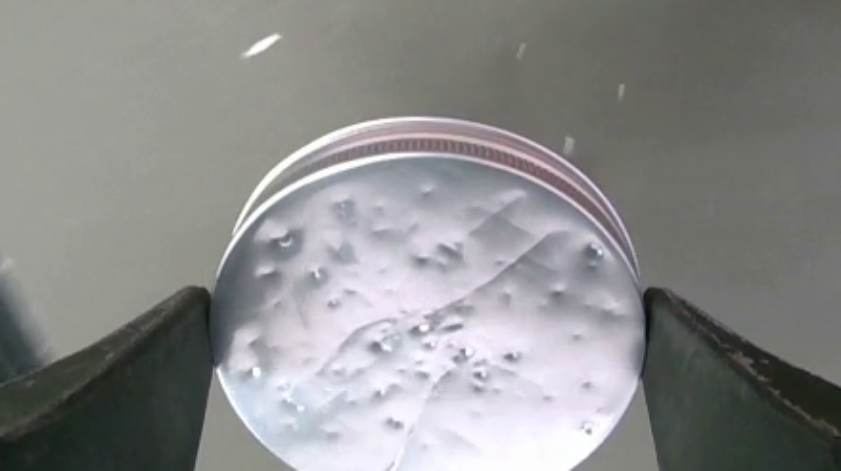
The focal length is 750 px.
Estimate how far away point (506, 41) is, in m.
0.202
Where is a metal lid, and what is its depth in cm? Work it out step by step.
Pixel: (431, 328)
Endpoints: (213, 314), (642, 314)
Apparent size = 642 - 213 = 429 px
Real size ≈ 8.0 cm
Distance from the camera = focal length · real size / apparent size = 750 · 8.0 / 429 = 14.0 cm
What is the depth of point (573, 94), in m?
0.206
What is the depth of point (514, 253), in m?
0.132
